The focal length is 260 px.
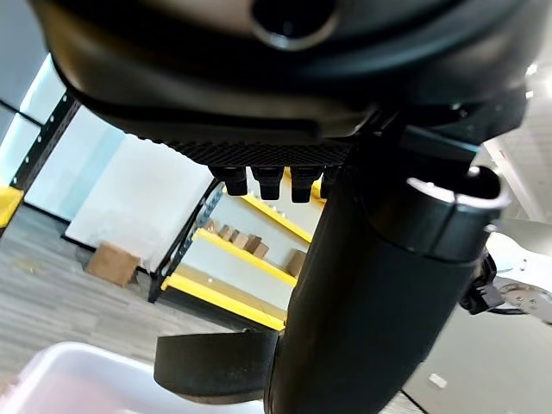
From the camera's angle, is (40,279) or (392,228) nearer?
(392,228)

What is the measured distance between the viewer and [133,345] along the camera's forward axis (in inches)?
46.19

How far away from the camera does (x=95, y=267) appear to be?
1.488 m

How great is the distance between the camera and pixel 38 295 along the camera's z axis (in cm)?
111.7

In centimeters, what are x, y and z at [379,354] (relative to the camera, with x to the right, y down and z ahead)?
(2.3, 3.5, 6.7)

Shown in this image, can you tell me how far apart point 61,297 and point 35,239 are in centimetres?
52.0

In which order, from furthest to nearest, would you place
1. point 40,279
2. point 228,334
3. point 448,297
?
point 40,279
point 228,334
point 448,297

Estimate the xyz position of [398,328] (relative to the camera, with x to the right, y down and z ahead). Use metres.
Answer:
(0.027, 0.027, 0.064)

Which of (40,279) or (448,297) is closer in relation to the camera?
(448,297)

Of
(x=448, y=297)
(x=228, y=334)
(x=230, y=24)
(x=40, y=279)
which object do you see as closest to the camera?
(x=230, y=24)

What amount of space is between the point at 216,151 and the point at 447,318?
7.5cm

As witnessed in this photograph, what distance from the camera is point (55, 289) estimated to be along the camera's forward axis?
120.6 centimetres

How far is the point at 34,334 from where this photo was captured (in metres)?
0.944

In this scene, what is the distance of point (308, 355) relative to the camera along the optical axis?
0.073m

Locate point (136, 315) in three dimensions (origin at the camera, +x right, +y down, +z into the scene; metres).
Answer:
(-0.786, 0.504, 1.366)

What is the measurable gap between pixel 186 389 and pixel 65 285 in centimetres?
154.2

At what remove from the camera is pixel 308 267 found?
0.075 m

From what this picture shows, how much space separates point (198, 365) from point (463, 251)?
4.99 inches

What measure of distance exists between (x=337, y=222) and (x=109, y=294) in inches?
66.31

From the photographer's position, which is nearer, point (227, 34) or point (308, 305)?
point (227, 34)

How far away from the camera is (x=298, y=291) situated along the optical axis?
0.259 feet

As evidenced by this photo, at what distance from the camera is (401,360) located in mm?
67

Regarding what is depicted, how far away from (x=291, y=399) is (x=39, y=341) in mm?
1292
